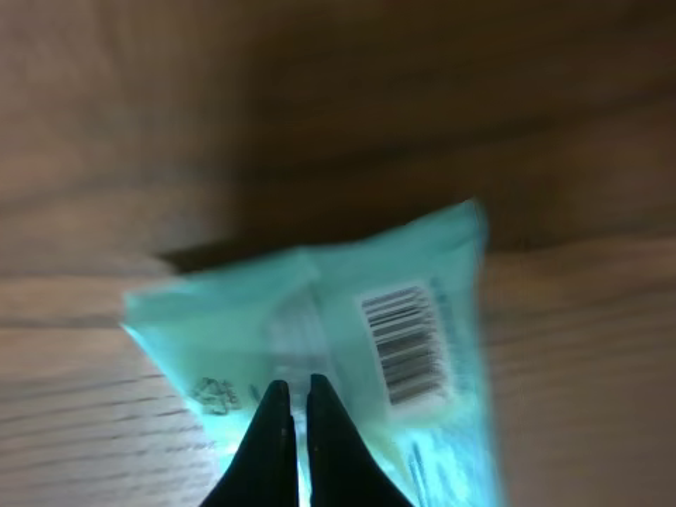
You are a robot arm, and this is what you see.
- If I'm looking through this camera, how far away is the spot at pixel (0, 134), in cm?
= 11.2
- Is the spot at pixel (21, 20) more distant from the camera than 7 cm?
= Yes
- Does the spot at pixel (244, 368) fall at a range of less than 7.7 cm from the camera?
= No
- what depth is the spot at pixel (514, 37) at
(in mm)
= 115
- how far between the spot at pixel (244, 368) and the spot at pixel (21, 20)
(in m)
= 0.107
